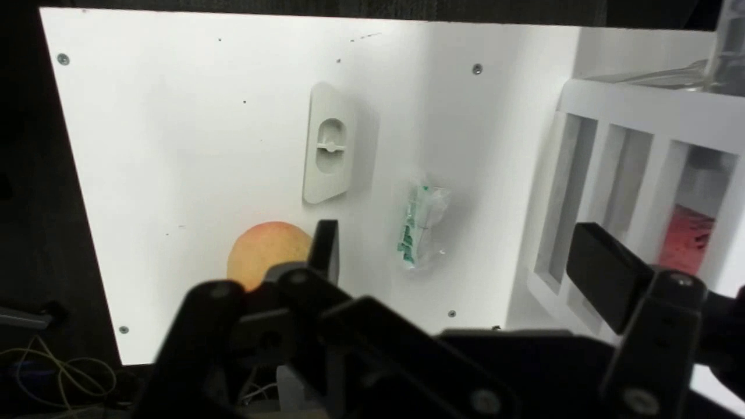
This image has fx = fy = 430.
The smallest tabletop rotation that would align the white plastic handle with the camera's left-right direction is 83 degrees.
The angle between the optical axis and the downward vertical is 22 degrees.
